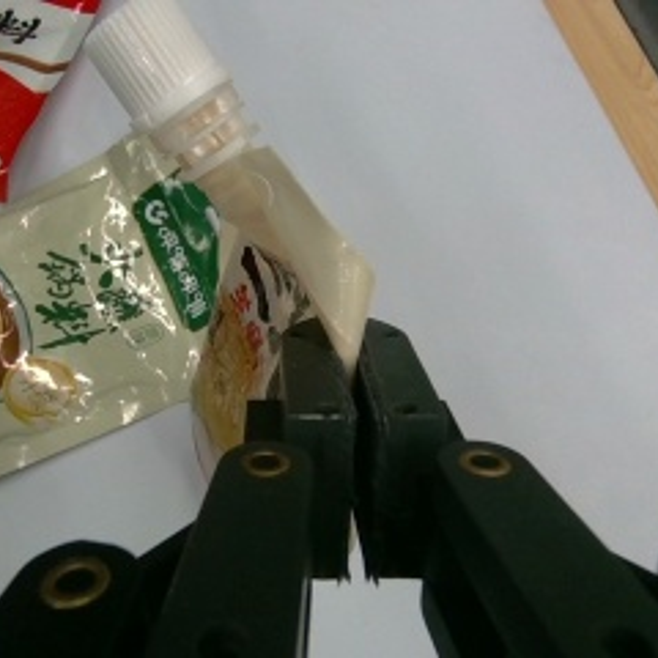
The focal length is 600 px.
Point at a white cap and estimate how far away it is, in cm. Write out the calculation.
Position in the image: (149, 53)
Edge pixels: (111, 85), (194, 31)
Apparent span = sqrt((194 - 111)**2 + (85 - 31)**2) = 99 px
Real span ~ 1.6 cm
Depth = focal length * real span / apparent span = 600 * 1.6 / 99 = 9.7 cm
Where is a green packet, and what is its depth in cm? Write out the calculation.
Position in the image: (31, 319)
Edge pixels: (11, 203), (93, 436)
Apparent span = sqrt((93 - 11)**2 + (436 - 203)**2) = 247 px
Real span ~ 11.5 cm
Depth = focal length * real span / apparent span = 600 * 11.5 / 247 = 27.9 cm
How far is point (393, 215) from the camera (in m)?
0.332
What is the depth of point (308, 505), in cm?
6.3
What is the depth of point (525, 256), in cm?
34.0
